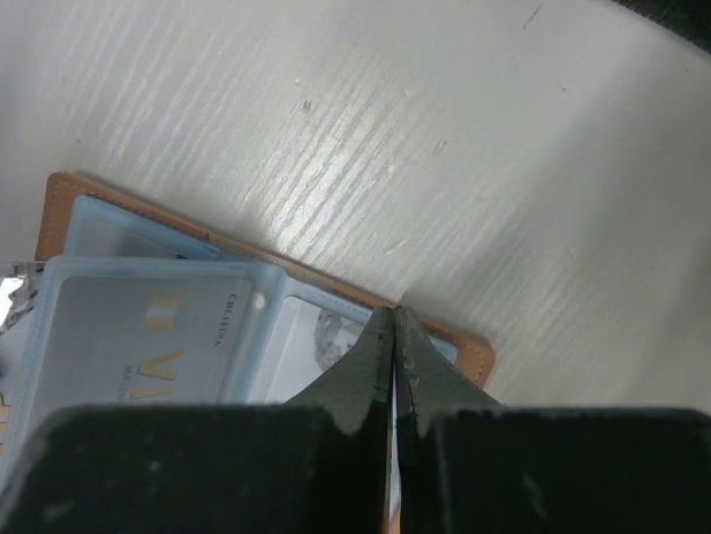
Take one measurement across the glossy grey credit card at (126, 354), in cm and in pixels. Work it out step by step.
Real size ≈ 5.1 cm
Edge pixels: (44, 353), (230, 356)
Size in pixels = √((230 - 44)² + (356 - 353)²) = 186 px
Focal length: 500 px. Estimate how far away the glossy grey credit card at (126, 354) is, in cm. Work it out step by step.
Distance from the camera = focal length · real size / size in pixels = 500 · 5.1 / 186 = 13.7 cm
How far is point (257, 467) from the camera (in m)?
0.031
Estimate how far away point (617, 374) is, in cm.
15.6
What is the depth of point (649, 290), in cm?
14.9
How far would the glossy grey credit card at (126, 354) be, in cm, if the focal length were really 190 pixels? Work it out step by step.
Distance from the camera = focal length · real size / size in pixels = 190 · 5.1 / 186 = 5.2 cm
